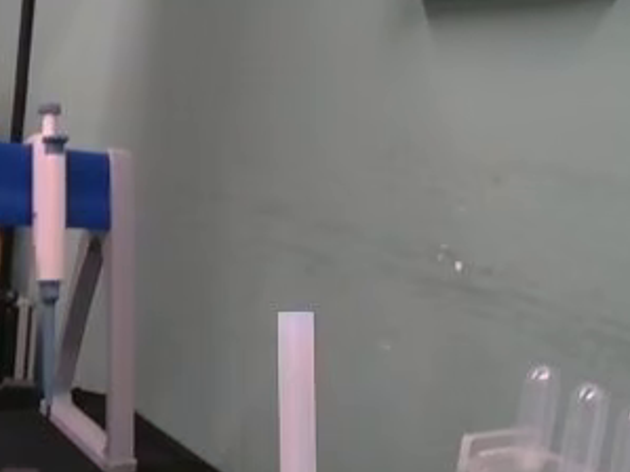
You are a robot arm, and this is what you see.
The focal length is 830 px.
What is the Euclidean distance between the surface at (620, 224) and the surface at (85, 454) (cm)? 51.8 cm
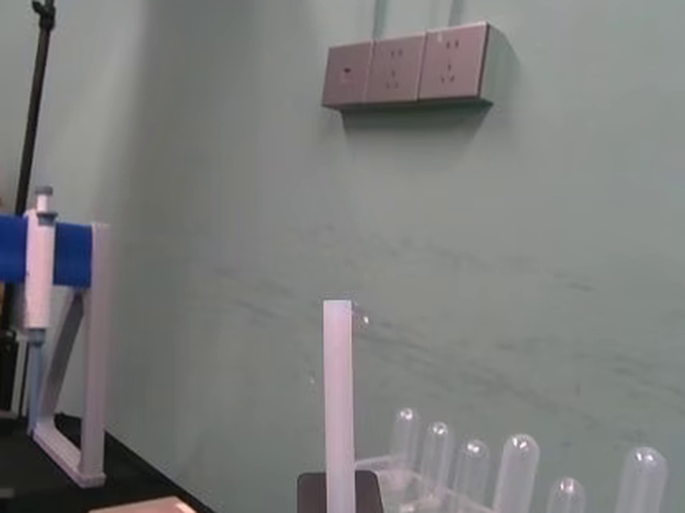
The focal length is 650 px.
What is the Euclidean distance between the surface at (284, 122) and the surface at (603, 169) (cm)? 52.9 cm
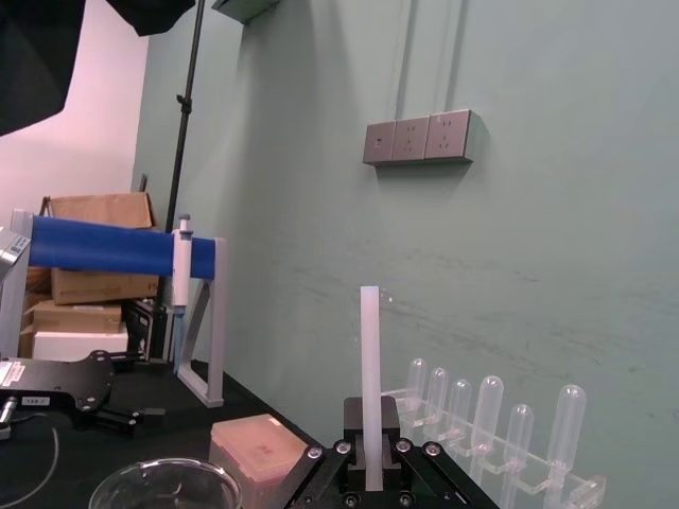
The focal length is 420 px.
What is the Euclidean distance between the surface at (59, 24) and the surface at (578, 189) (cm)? 125.4 cm
